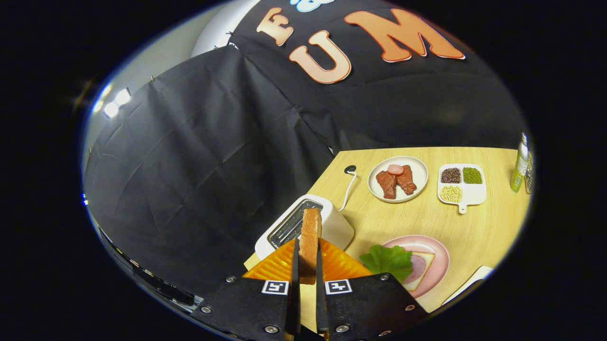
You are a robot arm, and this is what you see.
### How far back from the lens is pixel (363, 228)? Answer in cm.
39.7 centimeters

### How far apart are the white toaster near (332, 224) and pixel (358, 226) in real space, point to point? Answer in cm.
15.0 centimeters

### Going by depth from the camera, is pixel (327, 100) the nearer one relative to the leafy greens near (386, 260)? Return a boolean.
False

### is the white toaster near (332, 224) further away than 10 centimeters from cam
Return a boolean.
True

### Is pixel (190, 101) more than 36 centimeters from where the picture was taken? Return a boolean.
True

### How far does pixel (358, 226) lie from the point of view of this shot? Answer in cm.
41.6 centimeters

